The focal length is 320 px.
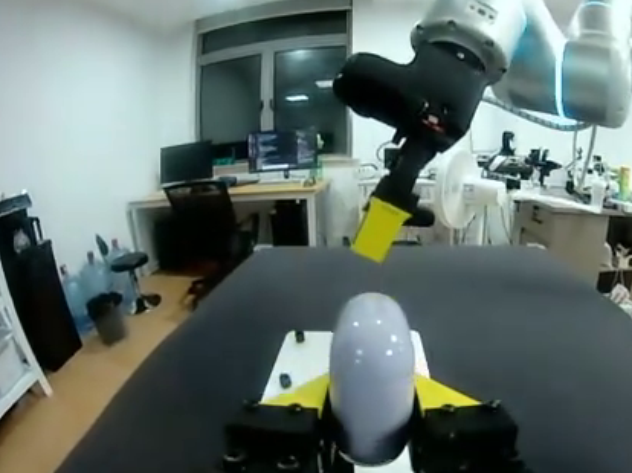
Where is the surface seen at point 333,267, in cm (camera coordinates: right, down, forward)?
(3.3, 5.9, 60.8)

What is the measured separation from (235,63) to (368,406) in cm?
348.9

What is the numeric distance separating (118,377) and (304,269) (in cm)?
138.9

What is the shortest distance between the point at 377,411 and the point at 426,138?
0.200m

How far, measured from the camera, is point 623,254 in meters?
1.179

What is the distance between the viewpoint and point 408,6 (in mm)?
2305

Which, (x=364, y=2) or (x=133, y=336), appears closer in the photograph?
(x=133, y=336)

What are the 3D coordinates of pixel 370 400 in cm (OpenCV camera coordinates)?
(1.3, 4.2, 7.4)

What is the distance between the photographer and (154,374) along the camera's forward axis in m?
0.311

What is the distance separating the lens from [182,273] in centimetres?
261.4

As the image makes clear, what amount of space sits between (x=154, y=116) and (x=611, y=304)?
10.856 ft

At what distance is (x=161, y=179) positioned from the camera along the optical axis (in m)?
2.558

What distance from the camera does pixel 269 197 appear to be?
2.049 m

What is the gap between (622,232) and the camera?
1.285 metres

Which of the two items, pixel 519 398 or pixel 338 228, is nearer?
pixel 519 398

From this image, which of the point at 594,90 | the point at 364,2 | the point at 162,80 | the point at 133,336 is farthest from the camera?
the point at 162,80

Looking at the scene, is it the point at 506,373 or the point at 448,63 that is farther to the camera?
the point at 506,373

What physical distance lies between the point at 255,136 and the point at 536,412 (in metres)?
2.565

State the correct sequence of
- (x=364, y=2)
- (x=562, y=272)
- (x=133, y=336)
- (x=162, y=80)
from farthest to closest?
(x=162, y=80) → (x=364, y=2) → (x=133, y=336) → (x=562, y=272)

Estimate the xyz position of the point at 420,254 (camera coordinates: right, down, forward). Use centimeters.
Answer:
(21.7, 3.6, 64.5)

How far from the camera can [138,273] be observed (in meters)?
2.474

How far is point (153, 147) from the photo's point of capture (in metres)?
2.669

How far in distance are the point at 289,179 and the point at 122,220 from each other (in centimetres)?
145.0
